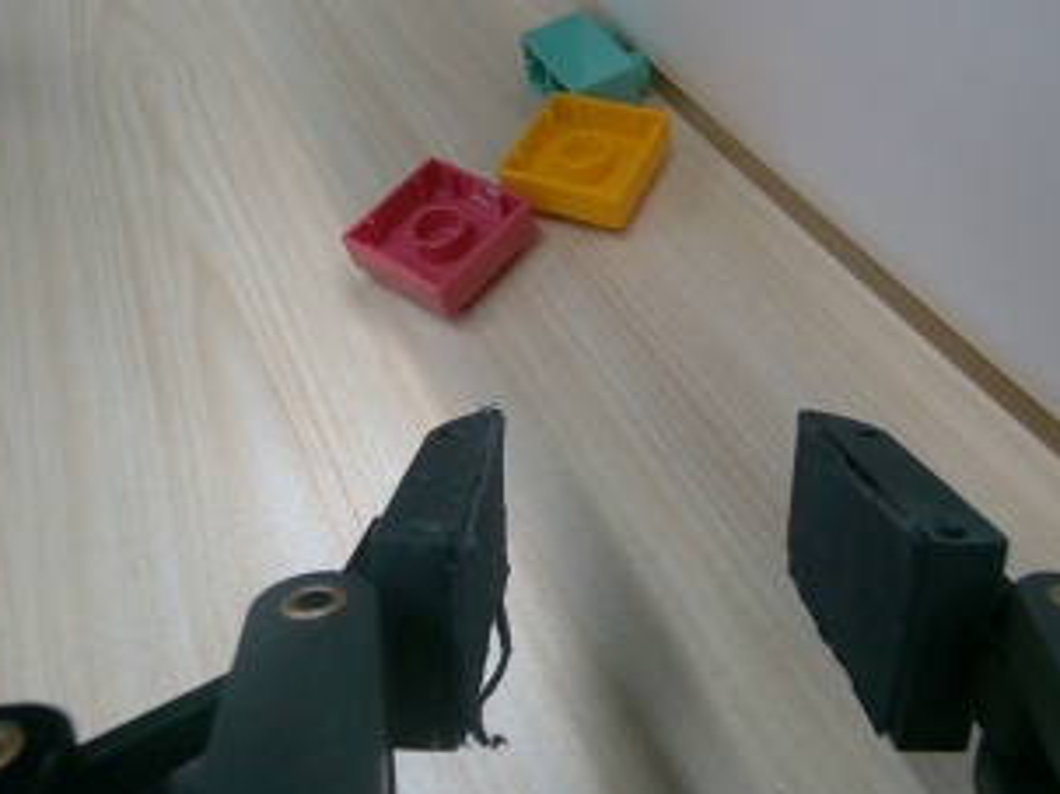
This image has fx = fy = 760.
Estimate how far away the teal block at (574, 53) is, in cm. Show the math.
Real span ≈ 3.4 cm
Opposite edges: (521, 47), (646, 62)
Span in the image = √((646 − 521)² + (62 − 47)²) = 126 px
Depth = focal length × real span / span in the image = 760 × 3.4 / 126 = 20.5 cm
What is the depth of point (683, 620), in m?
0.13
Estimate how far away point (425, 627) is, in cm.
7.1
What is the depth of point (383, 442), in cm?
15.8
